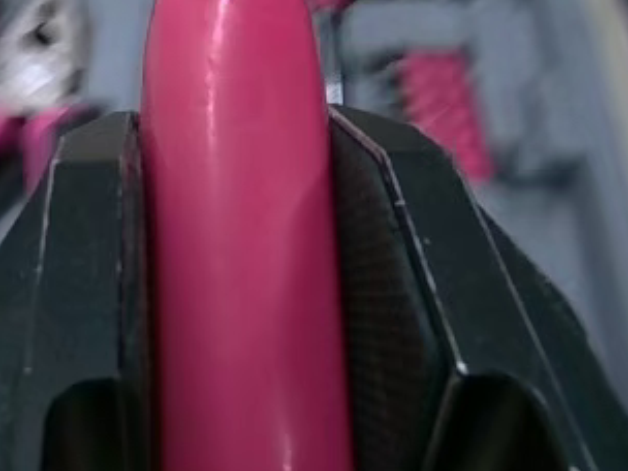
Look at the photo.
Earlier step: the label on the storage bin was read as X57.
Operator: Of the point at (310, 207) and the point at (416, 9), which lies nearer to the camera?
Robot: the point at (310, 207)
Operator: What depth would a depth sensor at the camera report for the point near (240, 226) in centimetres?
Robot: 7.7 cm
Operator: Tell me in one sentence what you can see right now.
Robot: A smooth pink handle-like object is held between two black gripper jaws, with a blurry grey tray holding other pink and metallic items behind it.
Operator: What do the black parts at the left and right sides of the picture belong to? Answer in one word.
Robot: Gripper
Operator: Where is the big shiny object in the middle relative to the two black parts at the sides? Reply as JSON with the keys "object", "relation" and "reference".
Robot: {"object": "big shiny object", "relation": "between", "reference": "two black parts"}
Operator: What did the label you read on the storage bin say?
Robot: The storage bin's label said X57.
